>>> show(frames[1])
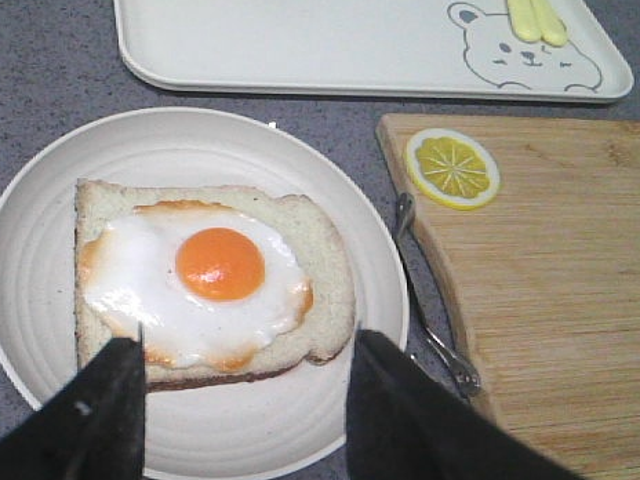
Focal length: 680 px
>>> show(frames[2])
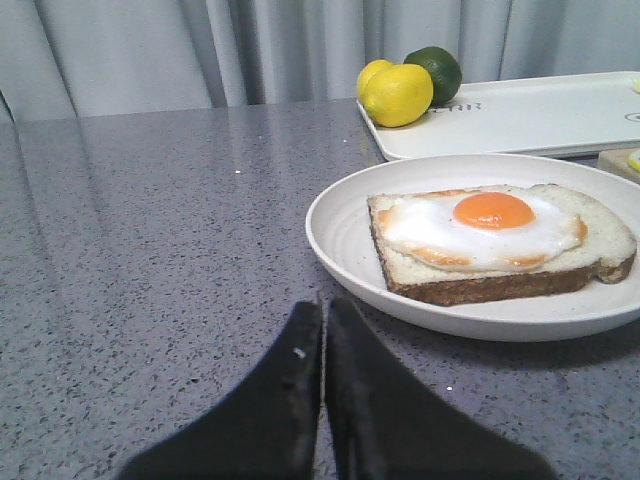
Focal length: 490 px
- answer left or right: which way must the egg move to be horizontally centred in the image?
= left
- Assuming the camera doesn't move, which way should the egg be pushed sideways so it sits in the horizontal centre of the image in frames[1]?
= right
